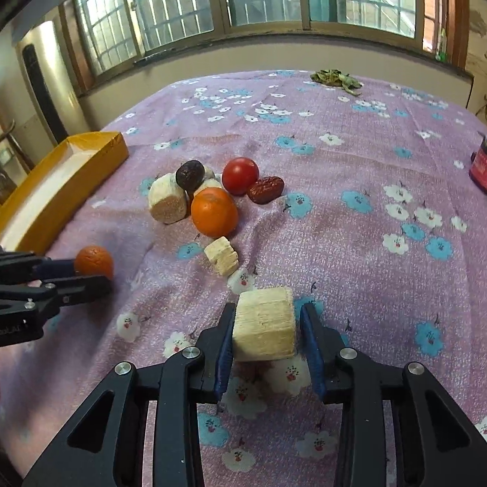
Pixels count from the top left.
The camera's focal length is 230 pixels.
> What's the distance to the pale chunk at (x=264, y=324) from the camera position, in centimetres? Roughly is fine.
9 centimetres
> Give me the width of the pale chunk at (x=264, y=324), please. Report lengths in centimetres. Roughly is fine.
3 centimetres
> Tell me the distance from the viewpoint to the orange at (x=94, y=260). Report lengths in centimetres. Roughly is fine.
13 centimetres
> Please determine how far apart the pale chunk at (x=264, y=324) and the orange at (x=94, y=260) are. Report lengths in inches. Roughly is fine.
5 inches
